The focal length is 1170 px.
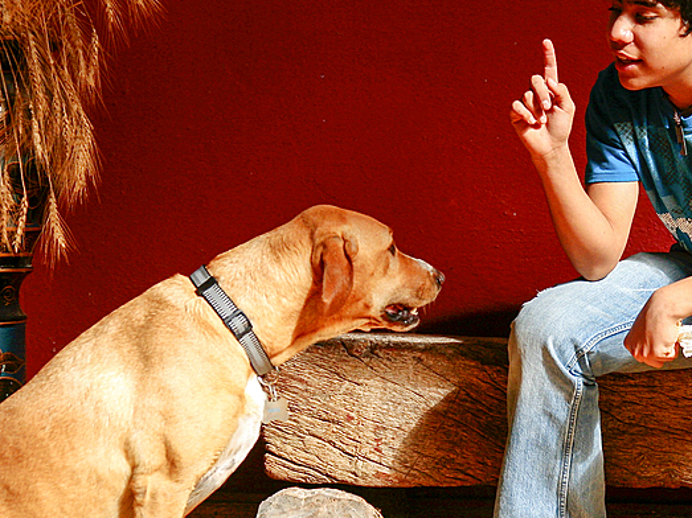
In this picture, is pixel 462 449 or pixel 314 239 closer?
pixel 314 239

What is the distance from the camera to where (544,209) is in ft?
11.8

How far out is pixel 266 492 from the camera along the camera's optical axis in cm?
372

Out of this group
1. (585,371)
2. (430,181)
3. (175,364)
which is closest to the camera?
(175,364)

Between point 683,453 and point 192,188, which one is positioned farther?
point 192,188

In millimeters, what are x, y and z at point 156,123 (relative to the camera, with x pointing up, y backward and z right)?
(428, -3721, -598)

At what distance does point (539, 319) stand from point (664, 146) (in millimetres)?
559

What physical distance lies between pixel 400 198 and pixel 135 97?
90 centimetres

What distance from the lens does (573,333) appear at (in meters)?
2.89

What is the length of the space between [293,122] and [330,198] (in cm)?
27

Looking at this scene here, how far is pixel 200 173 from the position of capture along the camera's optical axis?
12.2 feet

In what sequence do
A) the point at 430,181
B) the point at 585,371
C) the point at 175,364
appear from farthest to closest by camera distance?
the point at 430,181 → the point at 585,371 → the point at 175,364

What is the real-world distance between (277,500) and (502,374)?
715mm

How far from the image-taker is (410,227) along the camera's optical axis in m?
3.65

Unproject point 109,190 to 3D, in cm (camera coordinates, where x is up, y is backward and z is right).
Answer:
(22, -374, -75)

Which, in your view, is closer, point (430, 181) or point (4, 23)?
point (4, 23)

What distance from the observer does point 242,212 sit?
3700 millimetres

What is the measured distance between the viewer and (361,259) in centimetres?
266

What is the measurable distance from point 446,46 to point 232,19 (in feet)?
2.21

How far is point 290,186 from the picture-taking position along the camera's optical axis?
368 centimetres

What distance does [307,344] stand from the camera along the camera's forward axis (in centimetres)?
268

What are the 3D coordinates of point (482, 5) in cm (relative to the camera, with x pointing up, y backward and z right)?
(77, -357, 42)

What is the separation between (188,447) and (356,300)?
52cm
